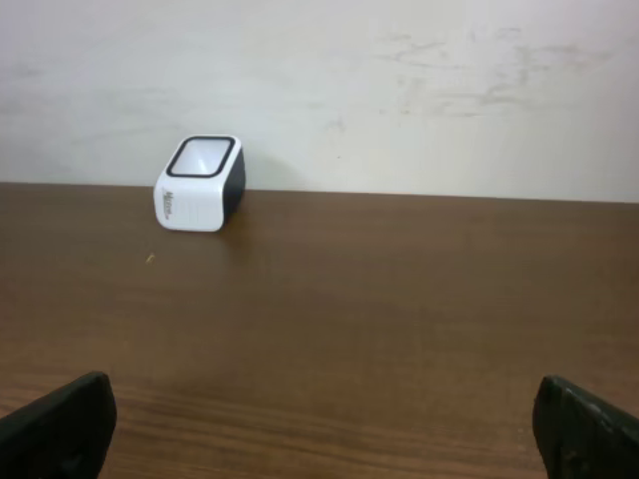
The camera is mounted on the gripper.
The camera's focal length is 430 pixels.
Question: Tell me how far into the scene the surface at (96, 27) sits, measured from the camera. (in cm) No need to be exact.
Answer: 58 centimeters

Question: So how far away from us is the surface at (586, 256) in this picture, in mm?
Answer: 466 millimeters

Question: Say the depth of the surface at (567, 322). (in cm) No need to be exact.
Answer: 37 centimeters

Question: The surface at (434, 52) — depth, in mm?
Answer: 525 millimeters

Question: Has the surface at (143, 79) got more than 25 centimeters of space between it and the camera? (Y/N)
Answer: Y

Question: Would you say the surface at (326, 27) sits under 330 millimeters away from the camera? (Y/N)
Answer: N

